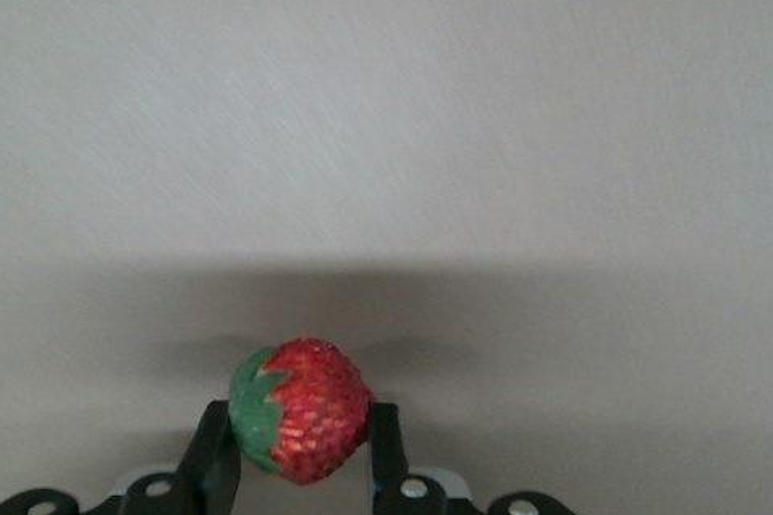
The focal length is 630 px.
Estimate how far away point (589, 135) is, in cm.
17.3
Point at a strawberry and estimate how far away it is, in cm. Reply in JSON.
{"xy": [303, 410], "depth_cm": 13.7}
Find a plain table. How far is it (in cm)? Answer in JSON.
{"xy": [337, 51], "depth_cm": 17.3}
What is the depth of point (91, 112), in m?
0.17
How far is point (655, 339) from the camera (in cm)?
17.3
